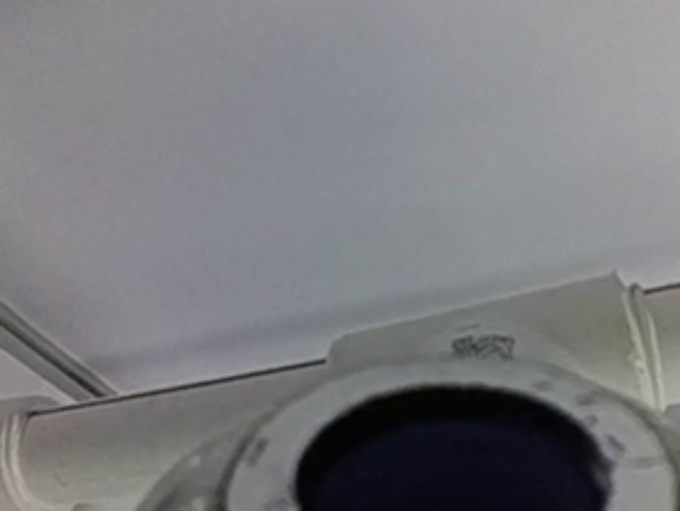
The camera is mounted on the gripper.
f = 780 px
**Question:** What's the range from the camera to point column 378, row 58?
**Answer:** It's about 45.8 centimeters away.

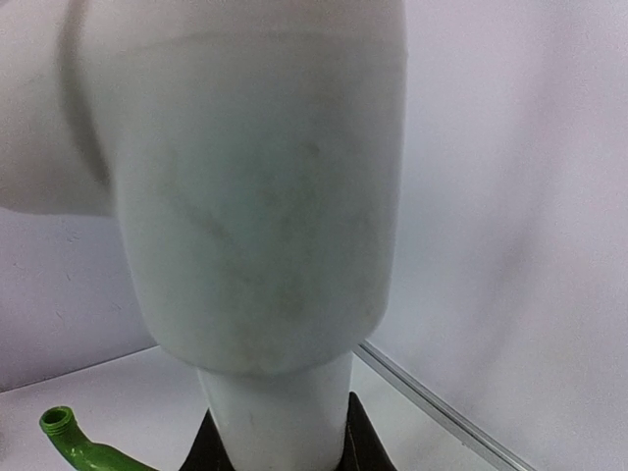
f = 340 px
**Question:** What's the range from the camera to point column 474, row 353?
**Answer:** It's about 41.8 centimeters away.

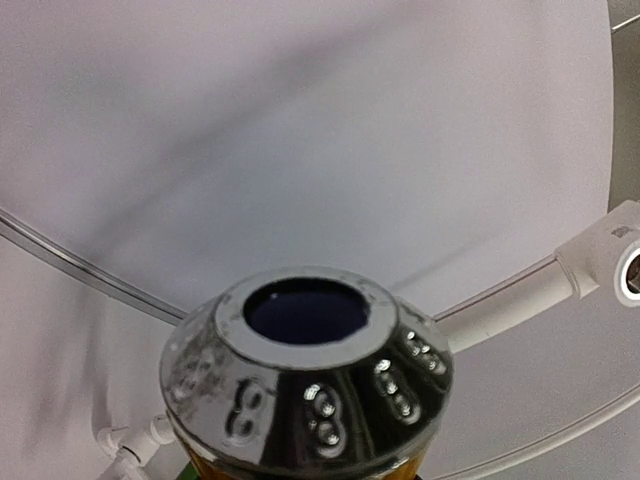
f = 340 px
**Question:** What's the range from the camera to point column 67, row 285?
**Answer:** It's about 44.6 centimeters away.

